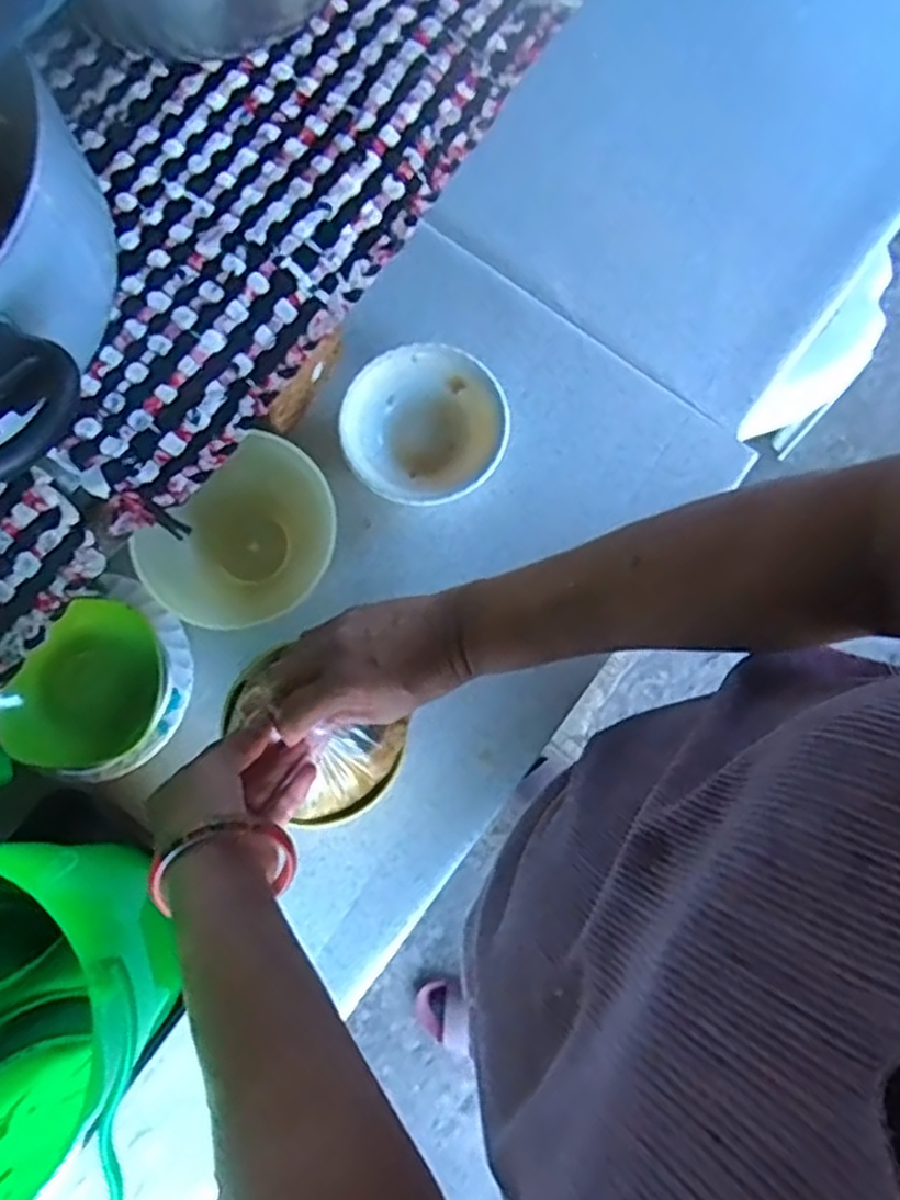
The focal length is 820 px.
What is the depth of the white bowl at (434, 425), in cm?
58.7
